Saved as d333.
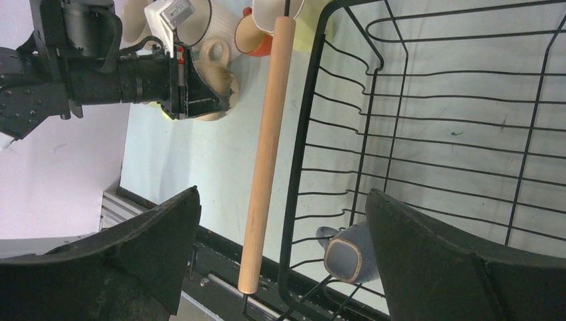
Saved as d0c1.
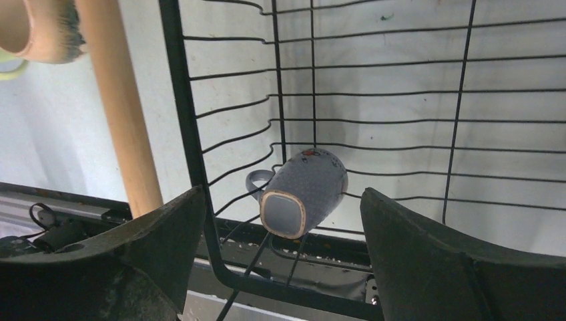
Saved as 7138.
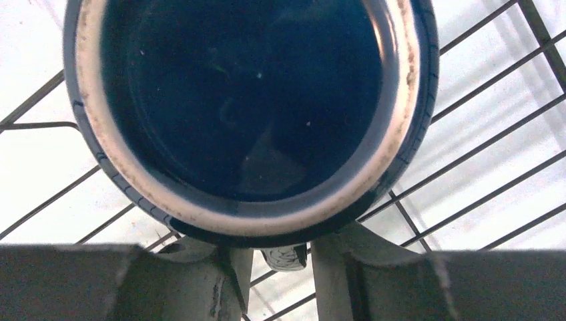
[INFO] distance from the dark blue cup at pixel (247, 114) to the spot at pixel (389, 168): 4.1cm
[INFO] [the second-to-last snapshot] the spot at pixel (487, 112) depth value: 26.8cm
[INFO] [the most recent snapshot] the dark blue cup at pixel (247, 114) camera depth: 8.2cm
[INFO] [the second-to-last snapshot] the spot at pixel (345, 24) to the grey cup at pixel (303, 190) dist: 16.8cm
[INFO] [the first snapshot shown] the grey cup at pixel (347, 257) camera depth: 29.4cm
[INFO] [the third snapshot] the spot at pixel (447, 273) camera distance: 3.2cm
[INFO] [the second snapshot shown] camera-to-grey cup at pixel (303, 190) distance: 23.9cm
